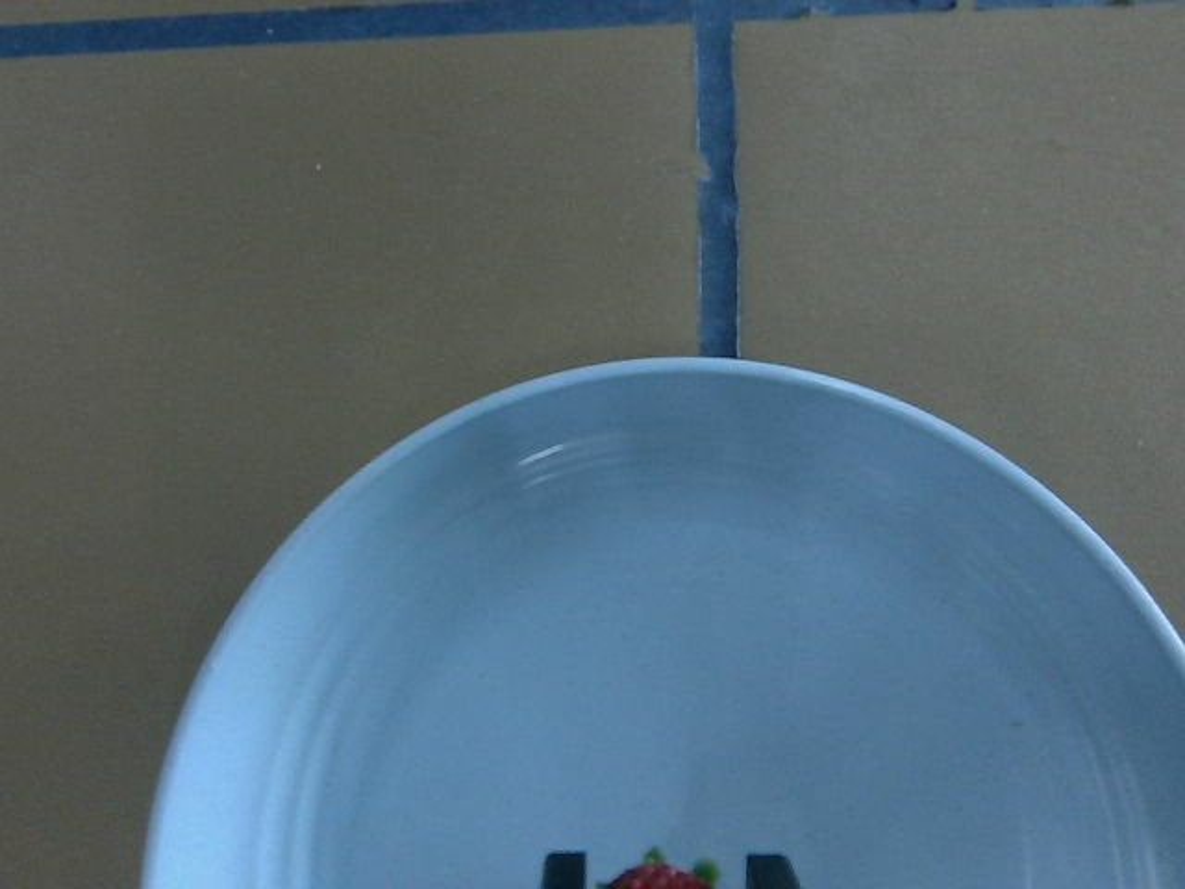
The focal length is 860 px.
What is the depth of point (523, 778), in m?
0.18
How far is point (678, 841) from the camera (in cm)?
17.5
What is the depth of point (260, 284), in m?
0.21
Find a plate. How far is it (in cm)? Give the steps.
Pixel: (717, 610)
Opposite edges: (664, 360), (664, 847)
Apparent size = 847 - 360 = 487 px
True size ≈ 10.0 cm
Distance from the camera = focal length × true size / apparent size = 860 × 10.0 / 487 = 17.7 cm
